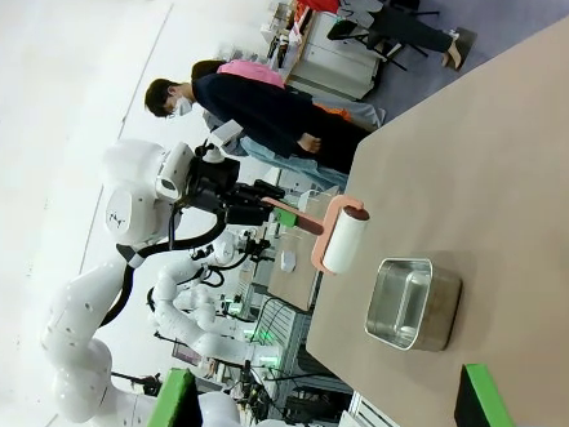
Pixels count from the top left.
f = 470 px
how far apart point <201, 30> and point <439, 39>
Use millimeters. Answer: about 2415 mm
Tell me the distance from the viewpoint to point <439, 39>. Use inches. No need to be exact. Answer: about 103 in
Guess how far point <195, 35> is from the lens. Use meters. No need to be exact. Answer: about 4.17 m
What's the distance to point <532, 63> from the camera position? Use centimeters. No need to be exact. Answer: about 56 cm
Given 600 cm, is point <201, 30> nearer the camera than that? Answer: yes
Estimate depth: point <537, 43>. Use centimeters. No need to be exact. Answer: about 56 cm
